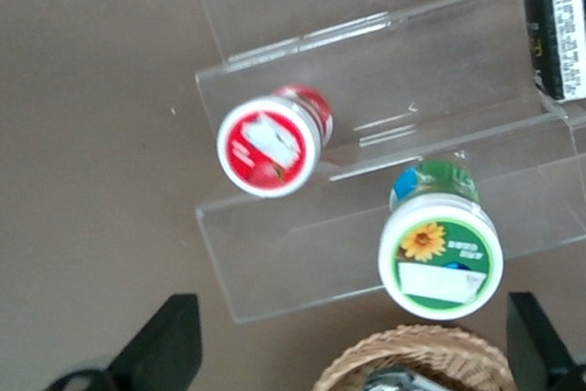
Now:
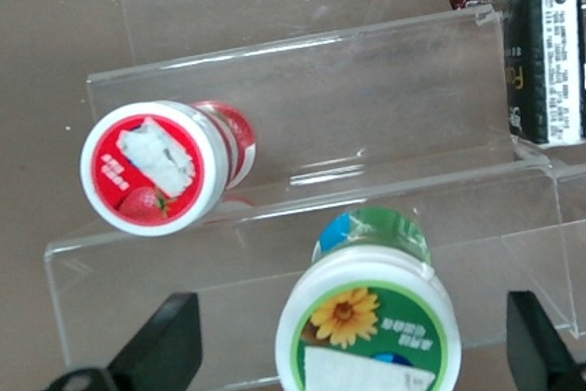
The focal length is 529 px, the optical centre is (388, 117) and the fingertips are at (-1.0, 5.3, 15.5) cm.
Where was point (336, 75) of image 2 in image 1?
[389, 54]
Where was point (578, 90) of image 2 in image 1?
out of view
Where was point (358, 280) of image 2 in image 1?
[429, 218]
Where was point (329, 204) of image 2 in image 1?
[398, 161]
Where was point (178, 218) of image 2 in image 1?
[291, 182]
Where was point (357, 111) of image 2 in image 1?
[409, 81]
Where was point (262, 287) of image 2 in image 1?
[353, 223]
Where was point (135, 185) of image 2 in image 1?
[259, 162]
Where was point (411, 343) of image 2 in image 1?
[468, 255]
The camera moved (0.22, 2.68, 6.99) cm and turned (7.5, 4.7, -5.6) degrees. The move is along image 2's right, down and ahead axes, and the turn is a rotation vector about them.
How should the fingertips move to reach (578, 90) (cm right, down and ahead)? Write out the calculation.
In image 1: out of view, so can't triangulate
Depth by eye ≈ 24.2 cm
Right of the camera = (x − centre x) × depth ÷ focal length = (578 − 388) × 24.2 ÷ 529 = 8.7 cm
Down from the camera = (y − centre y) × depth ÷ focal length = (90 − 117) × 24.2 ÷ 529 = -1.2 cm
Offset = (right, down, depth) − fingertips = (8.7, -1.2, 24.2) − (-1.0, 5.3, 15.5) = (9.7, -6.5, 8.7) cm
Would the fingertips close on that exact spot? no
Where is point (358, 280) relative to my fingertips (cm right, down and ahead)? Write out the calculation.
In image 1: (429, 218)
Lens distortion: small, but there's too little parallax to triangulate reliably
Depth by eye ≈ 15.0 cm
Right of the camera = (x − centre x) × depth ÷ focal length = (358 − 388) × 15.0 ÷ 529 = -0.9 cm
Down from the camera = (y − centre y) × depth ÷ focal length = (280 − 117) × 15.0 ÷ 529 = 4.6 cm
Offset = (right, down, depth) − fingertips = (-0.9, 4.6, 15.0) − (-1.0, 5.3, 15.5) = (0.1, -0.7, -0.5) cm
Would the fingertips close on that exact spot? yes
